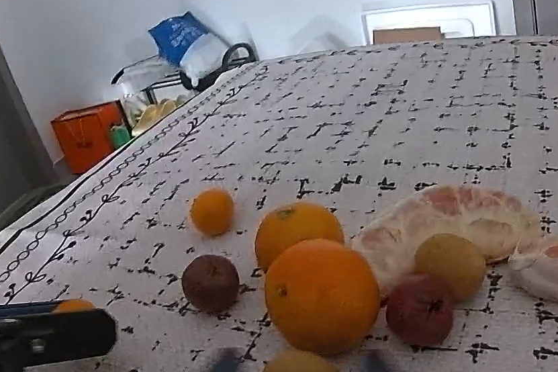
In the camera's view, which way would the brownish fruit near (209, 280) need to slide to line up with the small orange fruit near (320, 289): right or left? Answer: right
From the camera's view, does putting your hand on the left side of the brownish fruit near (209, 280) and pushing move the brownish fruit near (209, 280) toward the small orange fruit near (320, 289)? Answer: yes
